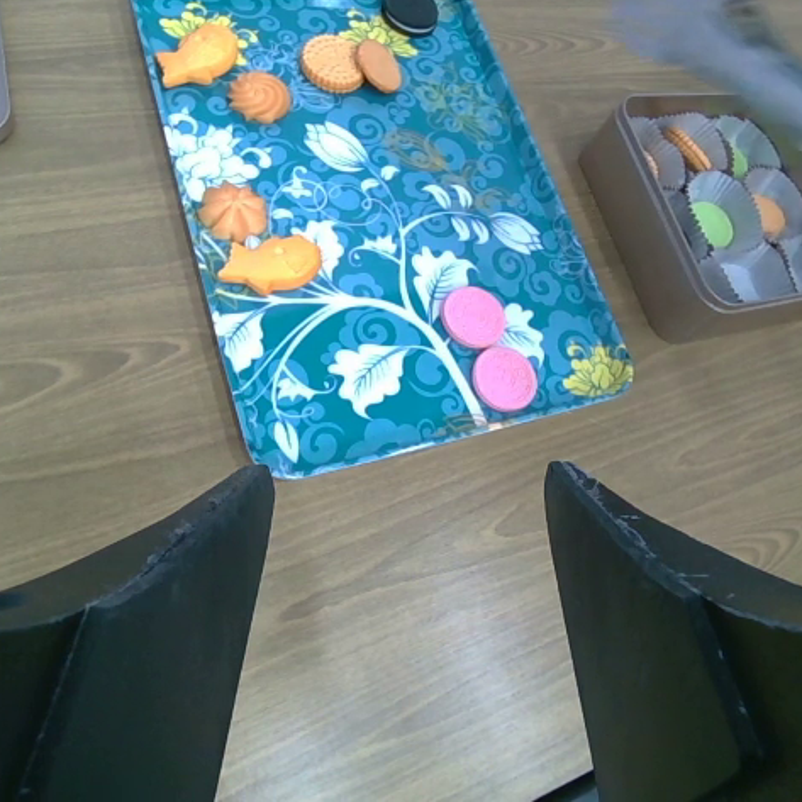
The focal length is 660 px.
Seen in this image, does the gripper lie left or right of the round orange cookie at pixel (328, 56)?
A) right
B) left
Answer: A
On screen, is the round orange cookie at pixel (328, 56) positioned down or up compared with the teal floral tray at pixel (421, 190)?
A) down
B) up
Answer: B
